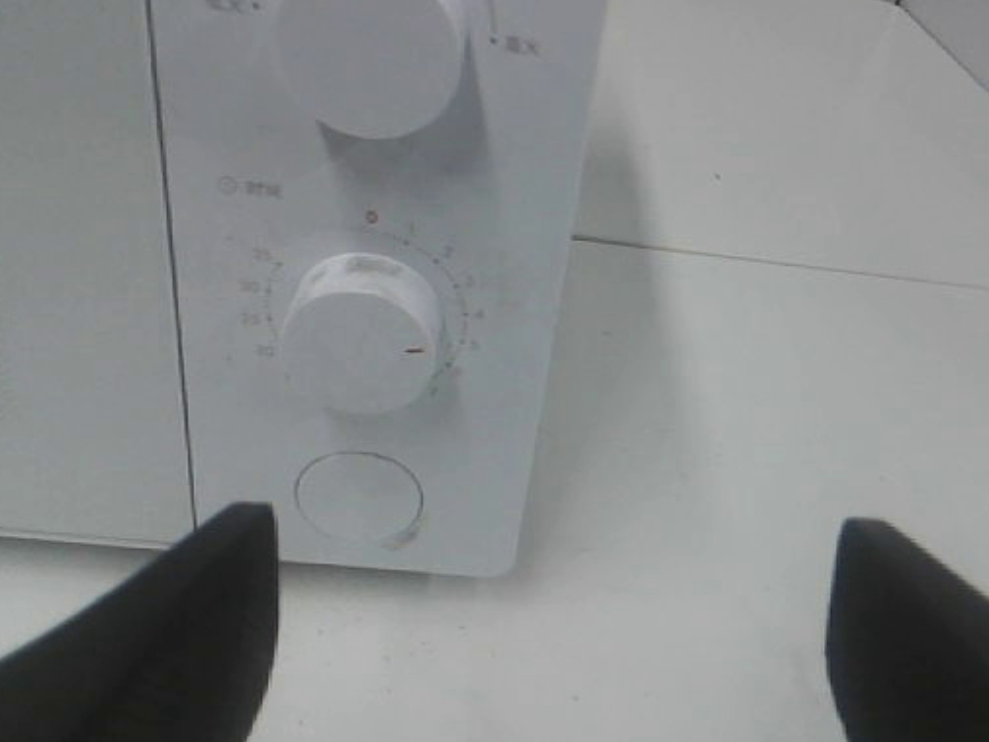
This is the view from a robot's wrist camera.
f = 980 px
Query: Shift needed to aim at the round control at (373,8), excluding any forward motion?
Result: Left: 3.5 centimetres / up: 6.2 centimetres.
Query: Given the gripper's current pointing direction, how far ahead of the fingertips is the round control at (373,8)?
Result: 9.6 centimetres.
